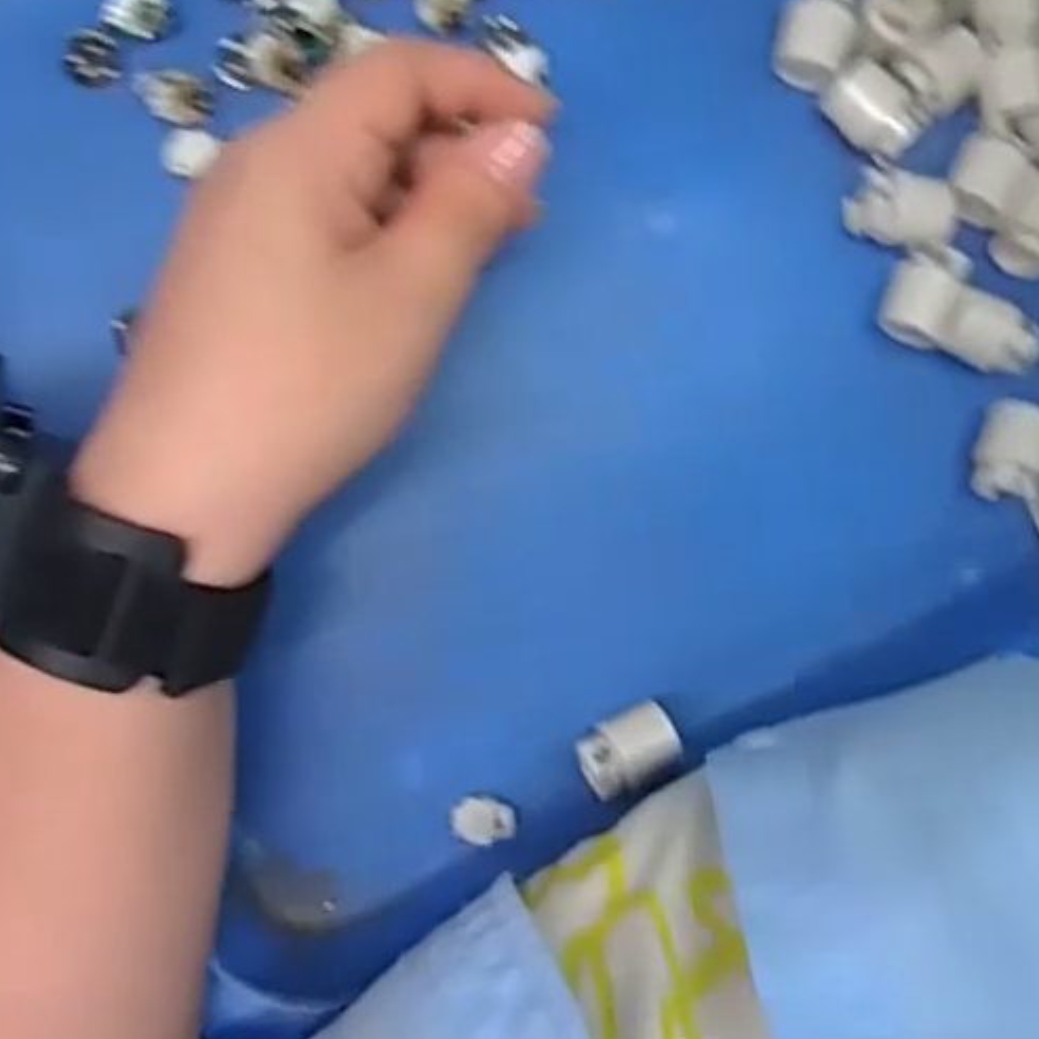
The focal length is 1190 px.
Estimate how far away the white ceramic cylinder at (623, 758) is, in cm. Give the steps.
Edge pixels: (582, 777), (679, 729)
Real size ≈ 3.2 cm
Size in the image = √((679 - 582)² + (777 - 729)²) = 108 px
Depth = focal length · real size / size in the image = 1190 · 3.2 / 108 = 35.3 cm
